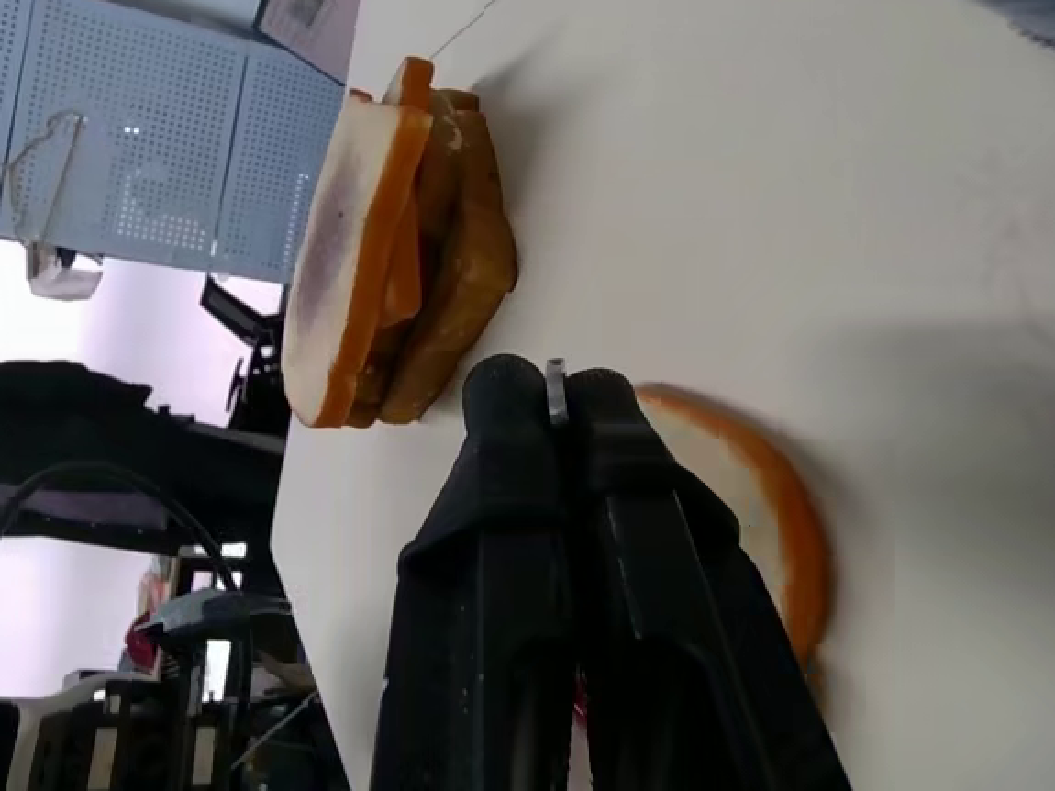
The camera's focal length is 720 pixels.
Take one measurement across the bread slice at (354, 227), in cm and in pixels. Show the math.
True span ≈ 13.3 cm
Endpoints: (305, 422), (386, 106)
Span in pixels = √((386 - 305)² + (422 - 106)²) = 326 px
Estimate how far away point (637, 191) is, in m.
0.204
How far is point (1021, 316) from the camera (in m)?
0.105
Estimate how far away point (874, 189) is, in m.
0.131
